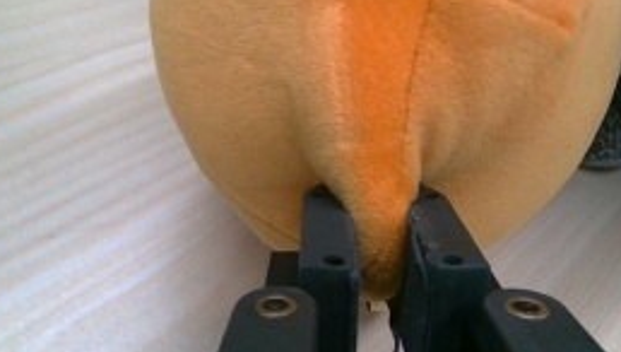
camera to the orange plush at (381,92) distance pls
Roughly is fine.
Answer:
About 3 inches.
Tell me if the spot at (138,138) is nearer to the camera than 3 inches.
Answer:
Nope.
What is the distance between the camera and the spot at (249,268)? Roughly is fine.
Answer:
About 6 inches.
Tell me the distance from the camera to the spot at (424,88). Roughly is fine.
Answer:
About 3 inches.
Which of these two is further from the camera: the spot at (489,71), the spot at (119,56)?
Answer:
The spot at (119,56).
